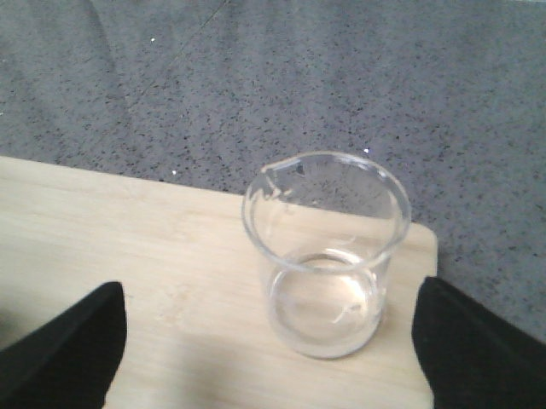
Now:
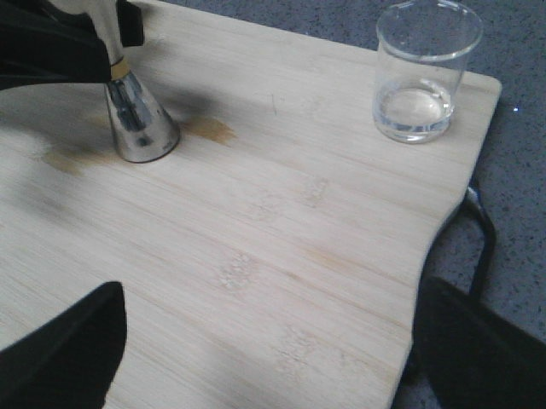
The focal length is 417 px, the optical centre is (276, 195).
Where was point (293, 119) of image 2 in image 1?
[144, 336]
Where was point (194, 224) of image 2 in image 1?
out of view
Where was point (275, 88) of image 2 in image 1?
[119, 276]
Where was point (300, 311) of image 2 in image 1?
out of view
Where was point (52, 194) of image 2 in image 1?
out of view
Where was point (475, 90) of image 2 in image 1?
[404, 248]
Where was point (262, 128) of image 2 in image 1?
hidden
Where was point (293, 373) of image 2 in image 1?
out of view
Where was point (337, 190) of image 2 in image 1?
out of view
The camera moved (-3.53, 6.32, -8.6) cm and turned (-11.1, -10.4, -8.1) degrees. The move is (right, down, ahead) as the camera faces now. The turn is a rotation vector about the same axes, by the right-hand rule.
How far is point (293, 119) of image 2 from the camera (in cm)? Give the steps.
Match in image 1: (144, 336)
Lens distortion: small
Corrected for the turn = (144, 336) rotated by (11.1, 10.4, 8.1) degrees = (216, 234)
Parallax in y = 234 − 119 = 115 px
Pixels from centre = 234 − 195 = 39 px
Depth = (focal length × move down − pixels from centre × move ahead) / parallax = (417 × 6.32 − 39 × (-8.6)) / 115 = (2635.44 − (-335.4)) / 115 = 2970.84 / 115 = 25.8 cm
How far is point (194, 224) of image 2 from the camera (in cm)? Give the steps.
Match in image 1: out of view, so can't triangulate
Depth by eye ≈ 22.2 cm
